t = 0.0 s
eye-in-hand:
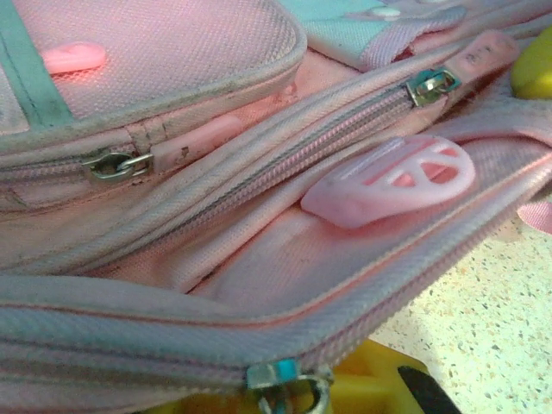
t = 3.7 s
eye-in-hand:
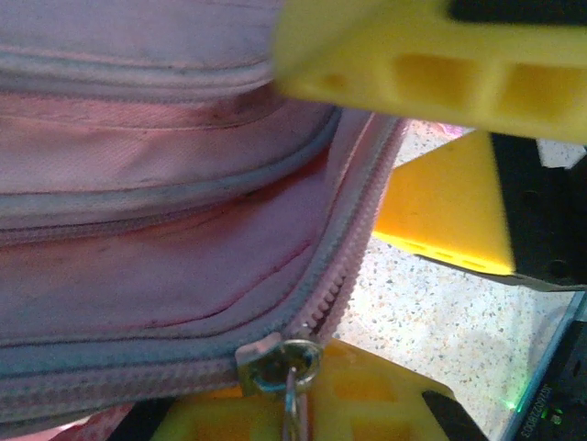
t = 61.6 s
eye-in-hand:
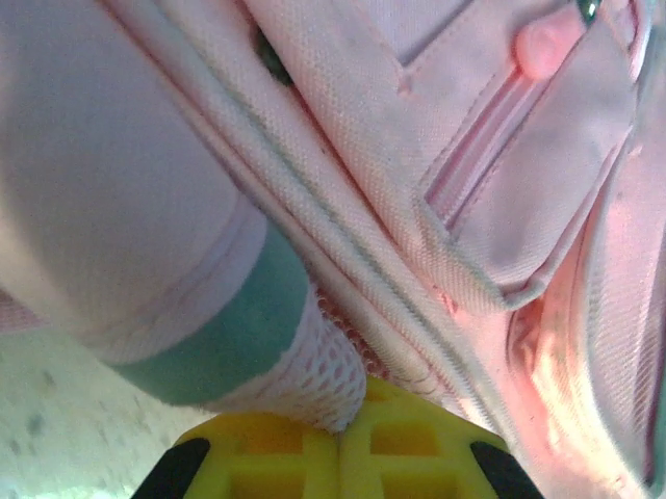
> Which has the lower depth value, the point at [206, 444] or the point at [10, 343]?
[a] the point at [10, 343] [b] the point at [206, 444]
b
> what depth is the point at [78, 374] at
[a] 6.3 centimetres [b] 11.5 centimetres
b
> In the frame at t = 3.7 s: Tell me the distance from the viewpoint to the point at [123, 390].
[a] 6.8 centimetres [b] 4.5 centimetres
a
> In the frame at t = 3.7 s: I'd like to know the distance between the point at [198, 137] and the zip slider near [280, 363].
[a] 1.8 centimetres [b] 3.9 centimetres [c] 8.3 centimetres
c
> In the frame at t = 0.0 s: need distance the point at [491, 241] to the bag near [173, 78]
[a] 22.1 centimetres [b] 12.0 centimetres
a
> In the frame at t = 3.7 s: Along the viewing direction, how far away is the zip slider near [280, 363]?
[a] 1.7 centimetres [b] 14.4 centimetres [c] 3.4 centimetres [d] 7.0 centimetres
d
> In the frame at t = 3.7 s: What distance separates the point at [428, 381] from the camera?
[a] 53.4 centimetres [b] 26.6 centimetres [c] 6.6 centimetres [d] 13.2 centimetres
c
